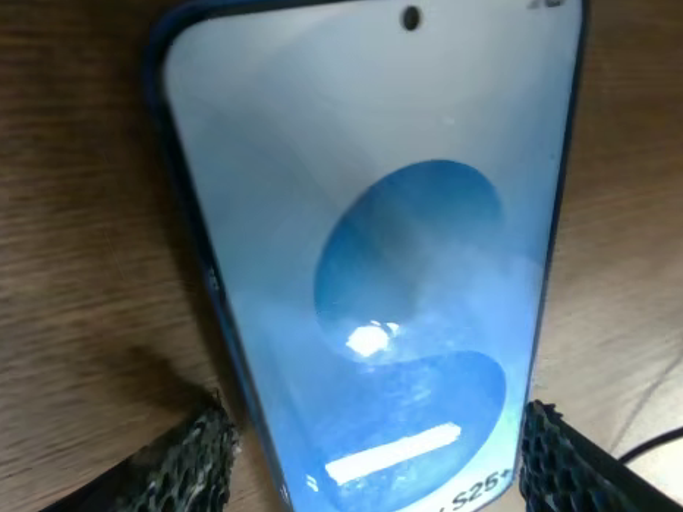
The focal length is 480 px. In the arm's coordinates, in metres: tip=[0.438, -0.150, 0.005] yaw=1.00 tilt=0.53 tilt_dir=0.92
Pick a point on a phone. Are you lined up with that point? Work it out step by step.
Phone: at (362, 116)
Going straight down, the gripper lands at: (358, 402)
Offset right in the picture ≈ 0.001 m
Offset up in the picture ≈ 0.060 m
Picture right, in the arm's axes = (cos(yaw), sin(yaw)) = (cos(1.00), sin(1.00)) = (0.540, 0.841)
Picture up, in the arm's axes = (-sin(yaw), cos(yaw)) = (-0.841, 0.540)
Move = offset right × picture right + offset up × picture up = 0.001 × (0.540, 0.841) + 0.060 × (-0.841, 0.540) = (-0.050, 0.033) m
New position = tip + move = (0.438, -0.150) + (-0.050, 0.033) = (0.388, -0.117) m
Length of the move = √((-0.050)² + 0.033²) = 0.060 m
Lined up (within 0.02 m)? 0.060 ≥ 0.02, so no
